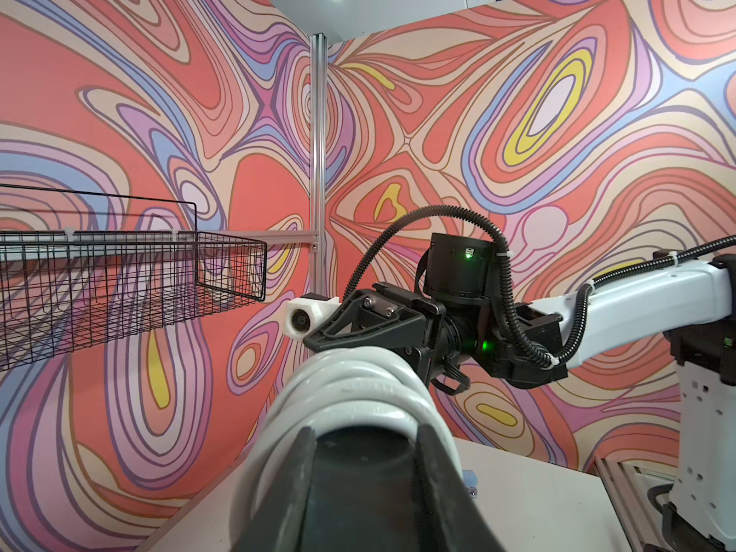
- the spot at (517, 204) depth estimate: 27.7 inches
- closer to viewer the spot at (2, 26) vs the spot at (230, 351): the spot at (2, 26)
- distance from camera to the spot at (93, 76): 16.1 inches
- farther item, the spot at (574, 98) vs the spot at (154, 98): the spot at (574, 98)
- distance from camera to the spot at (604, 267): 26.0 inches
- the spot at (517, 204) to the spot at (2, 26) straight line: 33.1 inches
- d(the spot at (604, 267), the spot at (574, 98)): 13.2 inches
